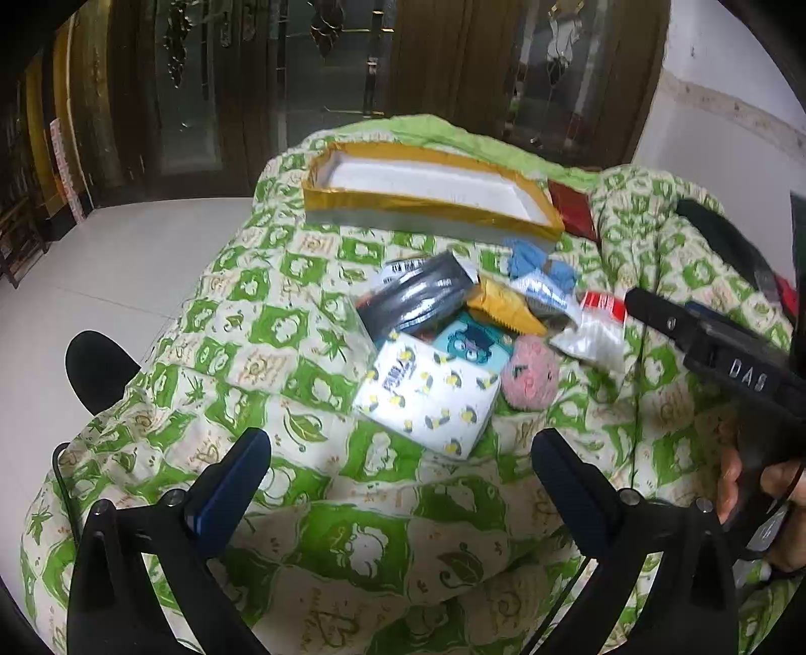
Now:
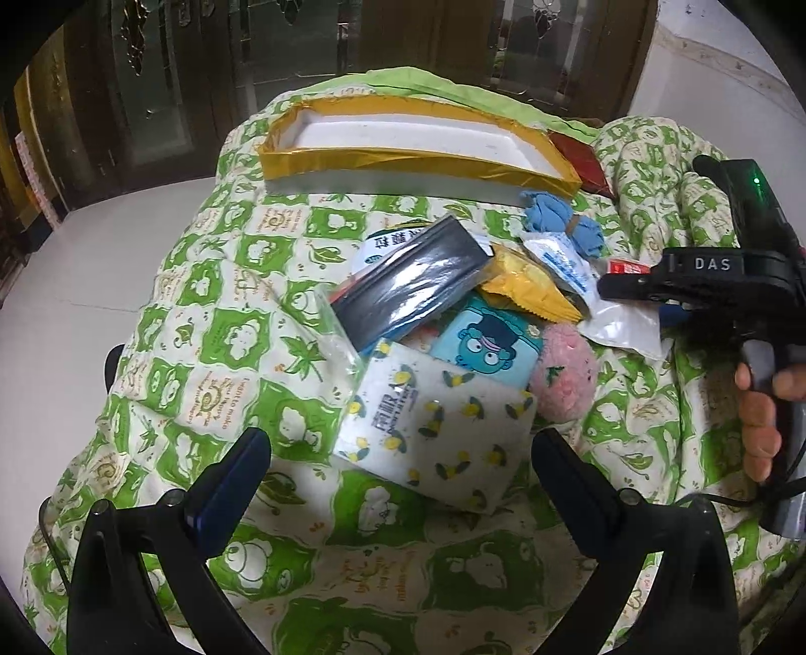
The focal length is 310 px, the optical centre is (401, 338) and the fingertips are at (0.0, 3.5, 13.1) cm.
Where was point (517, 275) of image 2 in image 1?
[494, 296]
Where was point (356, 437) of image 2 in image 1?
[370, 395]
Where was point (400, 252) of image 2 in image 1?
[409, 275]
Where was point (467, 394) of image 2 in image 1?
[450, 369]
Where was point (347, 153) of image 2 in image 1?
[373, 196]
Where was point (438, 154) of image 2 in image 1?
[445, 202]
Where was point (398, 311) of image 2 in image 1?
[405, 315]
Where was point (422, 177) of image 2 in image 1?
[432, 219]
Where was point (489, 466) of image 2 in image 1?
[463, 422]
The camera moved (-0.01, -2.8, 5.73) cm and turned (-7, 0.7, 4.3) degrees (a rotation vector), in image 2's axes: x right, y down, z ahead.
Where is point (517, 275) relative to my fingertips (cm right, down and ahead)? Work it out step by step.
Match in image 1: (494, 296)
Lens distortion: too large to triangulate
Estimated depth ≈ 15.6 cm
Right of the camera ≈ 6.2 cm
Down from the camera ≈ -3.4 cm
Offset = (right, down, depth) - fingertips = (6.2, -3.4, 15.6) - (0.0, 3.5, 13.1) = (6.2, -6.9, 2.5) cm
Would closing now pinch that exact spot? no
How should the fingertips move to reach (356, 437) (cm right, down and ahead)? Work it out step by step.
Match in image 1: (370, 395)
Lens distortion: small
With the camera's turn undone = (370, 395) rotated by (7, -0.7, -4.3) degrees = (370, 359)
Shift in y = 359 - 437 = -78 px
Pixels from centre = 359 - 338 = 21 px
Depth = (focal length × move down - pixels from centre × move ahead) / shift = (310 × (-2.8) - 21 × 5.73) / (-78) = (-868 - 120.33) / (-78) = -988.33 / (-78) = 12.7 cm
Right of the camera ≈ -1.9 cm
Down from the camera ≈ 4.2 cm
Offset = (right, down, depth) - fingertips = (-1.9, 4.2, 12.7) - (0.0, 3.5, 13.1) = (-1.9, 0.7, -0.4) cm
Would closing now pinch that exact spot? yes
